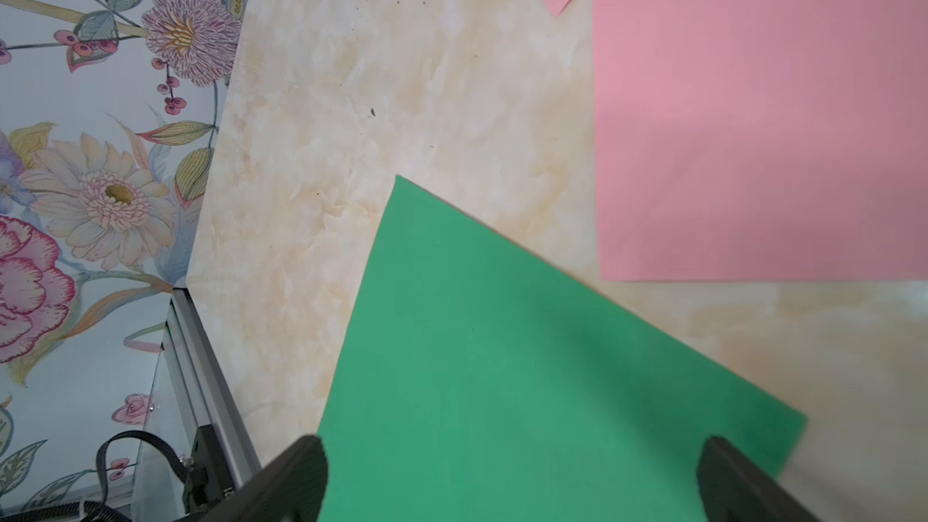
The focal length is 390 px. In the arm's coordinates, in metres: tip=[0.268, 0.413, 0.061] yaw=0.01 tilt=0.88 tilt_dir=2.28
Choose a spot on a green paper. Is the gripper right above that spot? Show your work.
Green paper: pixel (518, 422)
Going straight down, the gripper lands at: (585, 430)
Gap right in the picture: about -0.026 m
Gap up in the picture: about -0.002 m
Picture right, in the arm's axes = (cos(yaw), sin(yaw)) = (cos(0.01), sin(0.01)) = (1.000, 0.010)
Picture up, in the arm's axes = (-sin(yaw), cos(yaw)) = (-0.010, 1.000)
Move = gap right * picture right + gap up * picture up = -0.026 * (1.000, 0.010) + (-0.002) * (-0.010, 1.000) = (-0.026, -0.002) m
Target = tip + move = (0.268, 0.413) + (-0.026, -0.002) = (0.242, 0.411) m
Length of the move = sqrt((-0.026)^2 + (-0.002)^2) = 0.026 m
Lined up (within 0.02 m)? 0.026 >= 0.02, so no
